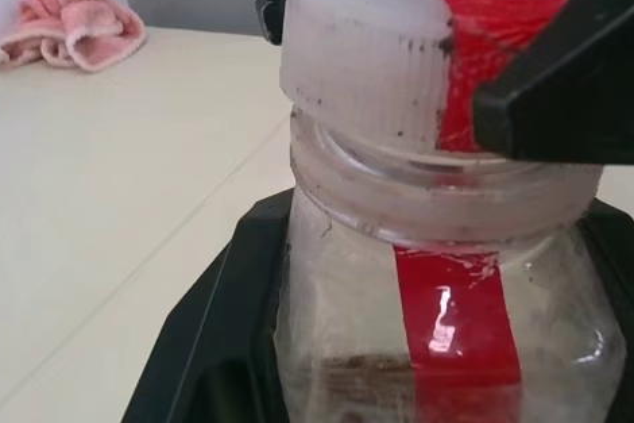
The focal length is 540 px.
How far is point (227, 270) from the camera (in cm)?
6.7
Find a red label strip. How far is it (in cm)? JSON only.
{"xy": [444, 288], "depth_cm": 5.9}
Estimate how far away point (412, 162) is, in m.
0.06
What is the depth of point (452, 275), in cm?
6.0
